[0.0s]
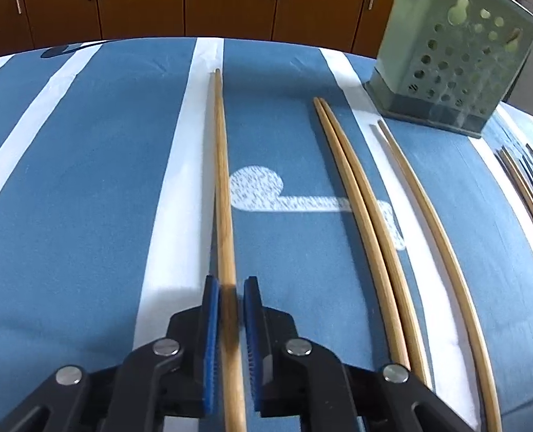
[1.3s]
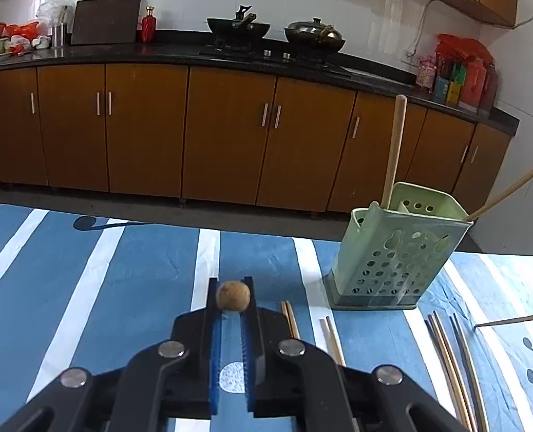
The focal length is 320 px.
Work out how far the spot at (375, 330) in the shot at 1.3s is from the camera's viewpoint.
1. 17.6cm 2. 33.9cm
2
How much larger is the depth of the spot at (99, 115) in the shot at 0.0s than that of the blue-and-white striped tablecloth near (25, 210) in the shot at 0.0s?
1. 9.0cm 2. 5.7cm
2
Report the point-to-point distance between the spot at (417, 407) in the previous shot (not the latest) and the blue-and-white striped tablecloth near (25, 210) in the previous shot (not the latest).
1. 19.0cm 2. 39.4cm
1
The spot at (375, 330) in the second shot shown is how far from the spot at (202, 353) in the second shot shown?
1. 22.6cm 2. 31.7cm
2
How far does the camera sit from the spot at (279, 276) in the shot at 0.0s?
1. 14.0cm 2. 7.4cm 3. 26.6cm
1
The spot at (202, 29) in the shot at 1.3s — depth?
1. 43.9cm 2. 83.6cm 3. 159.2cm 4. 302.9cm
3
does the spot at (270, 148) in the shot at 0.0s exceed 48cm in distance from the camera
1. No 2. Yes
1
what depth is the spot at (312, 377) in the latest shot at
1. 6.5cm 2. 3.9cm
1
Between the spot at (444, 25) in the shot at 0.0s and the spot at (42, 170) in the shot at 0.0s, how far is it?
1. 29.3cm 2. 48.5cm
1
